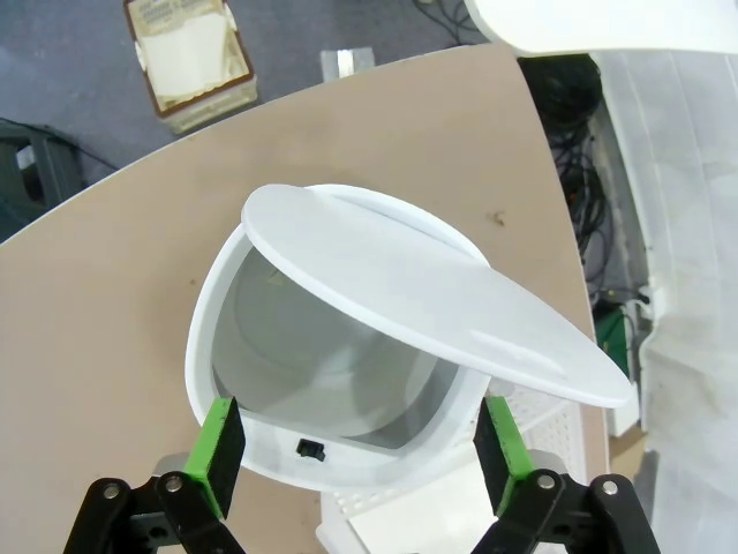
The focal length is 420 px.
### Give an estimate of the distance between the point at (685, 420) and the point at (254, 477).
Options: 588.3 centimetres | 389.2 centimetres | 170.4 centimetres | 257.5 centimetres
170.4 centimetres

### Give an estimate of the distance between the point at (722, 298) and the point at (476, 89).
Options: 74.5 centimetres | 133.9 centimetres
133.9 centimetres

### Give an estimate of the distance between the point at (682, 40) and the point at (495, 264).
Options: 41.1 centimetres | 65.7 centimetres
41.1 centimetres

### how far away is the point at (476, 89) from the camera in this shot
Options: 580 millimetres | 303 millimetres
303 millimetres

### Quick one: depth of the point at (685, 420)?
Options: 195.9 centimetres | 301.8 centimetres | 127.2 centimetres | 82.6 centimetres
127.2 centimetres

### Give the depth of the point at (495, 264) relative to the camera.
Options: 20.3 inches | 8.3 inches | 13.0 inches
13.0 inches

